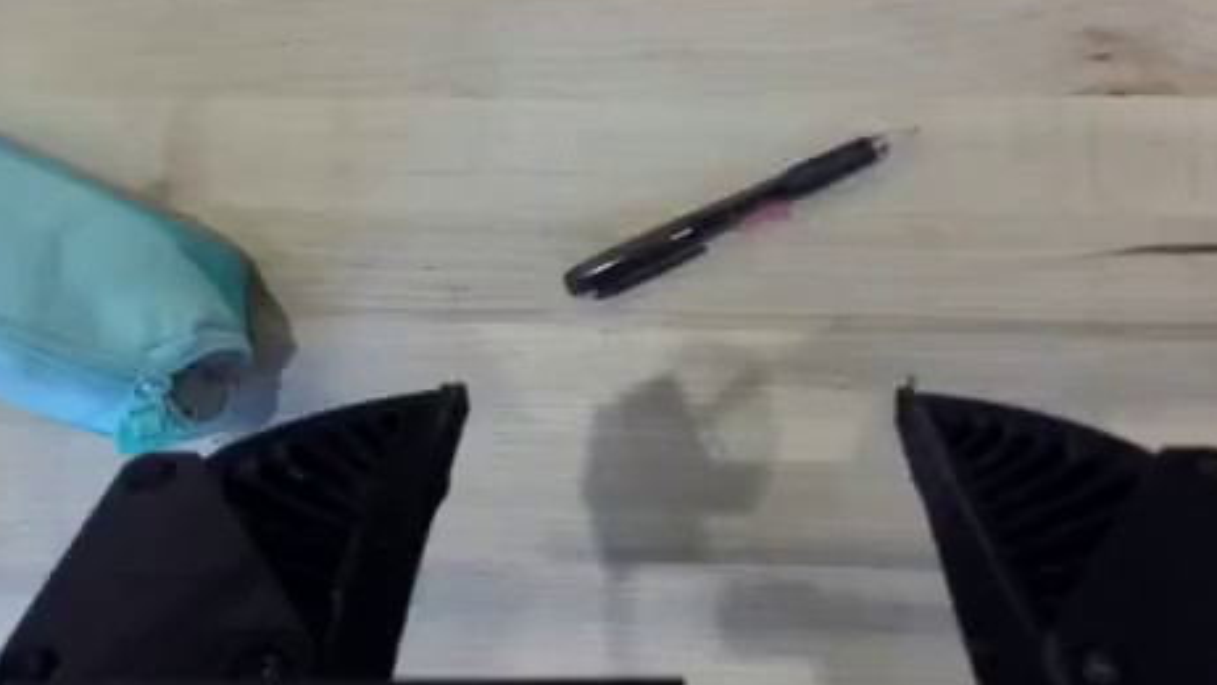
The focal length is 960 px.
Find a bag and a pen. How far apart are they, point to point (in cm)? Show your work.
Bag: pixel (32, 259), depth ≈ 32.7 cm
Pen: pixel (725, 217), depth ≈ 36.7 cm
Difference across the image ≈ 23.8 cm
Depth difference = 36.7 - 32.7 = 4.0 cm
Total distance = sqrt(difference across the image^2 + depth difference^2) = sqrt(23.8^2 + 4.0^2) = 24.1 cm
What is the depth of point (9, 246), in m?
0.328
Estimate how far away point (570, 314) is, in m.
0.377
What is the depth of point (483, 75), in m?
0.388
